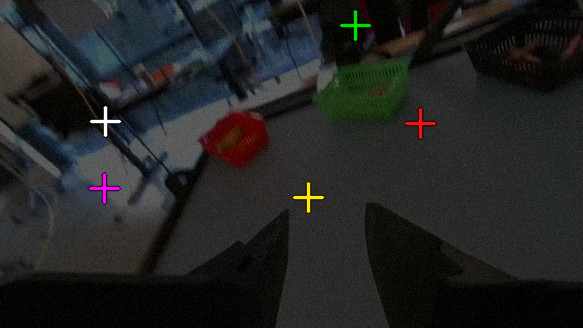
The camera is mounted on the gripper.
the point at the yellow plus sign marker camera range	44.6 centimetres.
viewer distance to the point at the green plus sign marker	55.7 centimetres.
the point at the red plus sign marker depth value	46.1 centimetres.
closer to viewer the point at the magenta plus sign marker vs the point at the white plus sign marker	The point at the white plus sign marker.
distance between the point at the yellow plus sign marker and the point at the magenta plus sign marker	352.9 centimetres.
